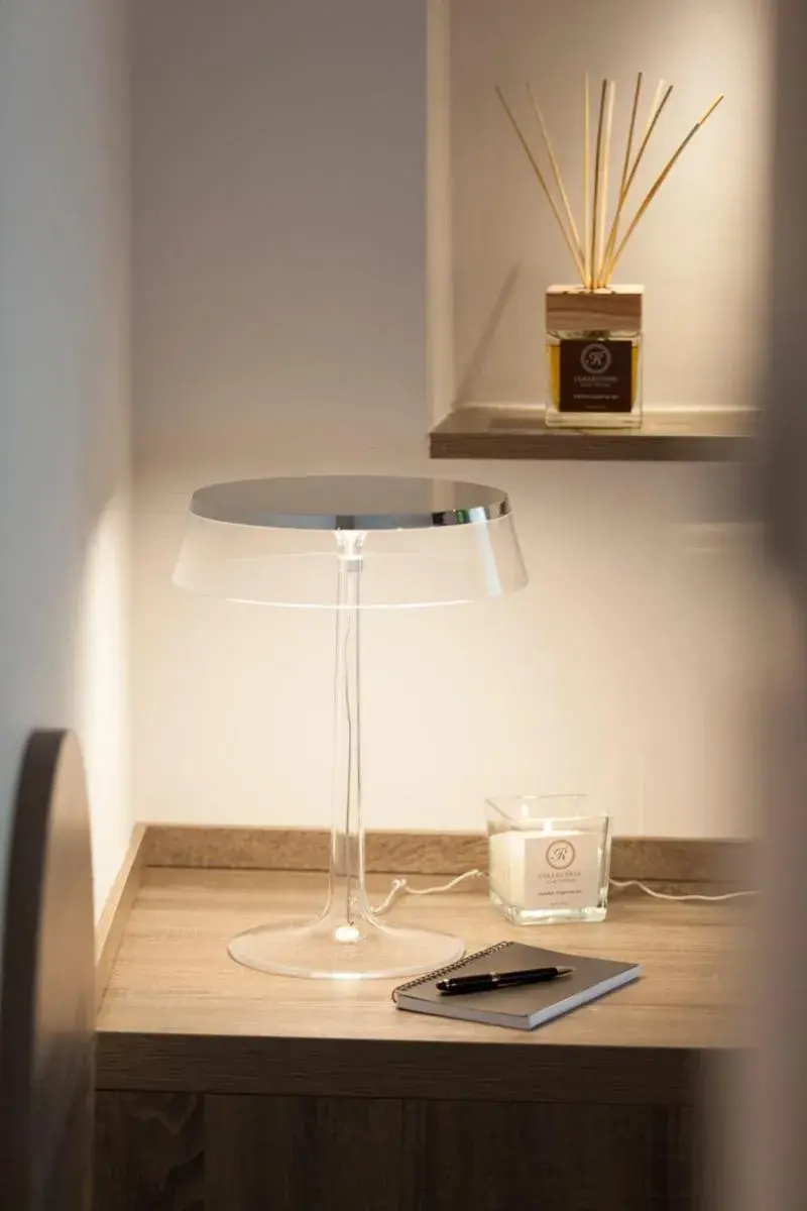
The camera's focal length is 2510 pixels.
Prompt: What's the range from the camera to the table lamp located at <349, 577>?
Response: 1.92m

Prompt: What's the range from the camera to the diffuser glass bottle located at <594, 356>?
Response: 2.07m

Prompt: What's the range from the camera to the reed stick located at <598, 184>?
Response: 2.16m

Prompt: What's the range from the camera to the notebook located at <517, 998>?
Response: 1.87m

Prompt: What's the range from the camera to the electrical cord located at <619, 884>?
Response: 2.17m

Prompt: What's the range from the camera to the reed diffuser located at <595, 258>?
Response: 2.14m

